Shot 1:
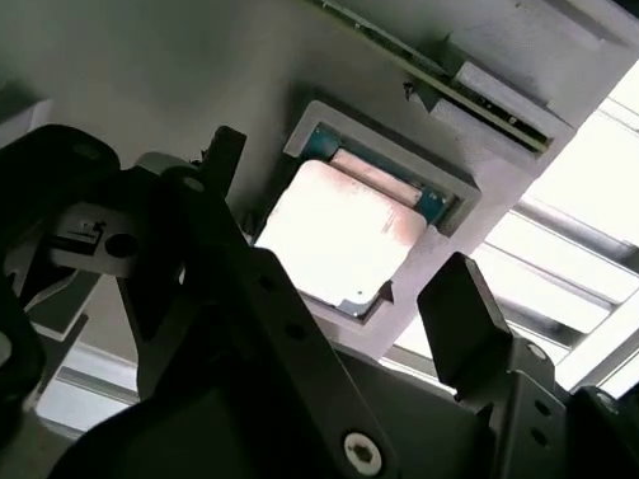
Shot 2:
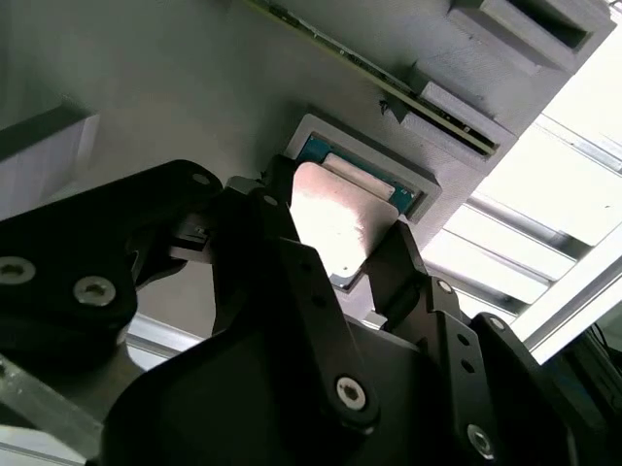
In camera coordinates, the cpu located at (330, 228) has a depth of 14.7cm.
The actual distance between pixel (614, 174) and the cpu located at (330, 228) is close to 11.7cm.
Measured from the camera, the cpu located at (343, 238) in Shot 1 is 15.4cm away.
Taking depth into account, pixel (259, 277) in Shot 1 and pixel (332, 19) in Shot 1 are 6.5cm apart.
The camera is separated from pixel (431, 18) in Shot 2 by 12.2cm.
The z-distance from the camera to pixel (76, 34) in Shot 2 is 13.0cm.
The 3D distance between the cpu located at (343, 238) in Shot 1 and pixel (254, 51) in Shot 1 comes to 5.9cm.
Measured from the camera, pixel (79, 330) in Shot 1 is 18.8cm away.
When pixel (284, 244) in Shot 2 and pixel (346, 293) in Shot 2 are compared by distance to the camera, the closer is pixel (284, 244) in Shot 2.
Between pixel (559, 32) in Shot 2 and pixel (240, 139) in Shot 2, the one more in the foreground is pixel (559, 32) in Shot 2.
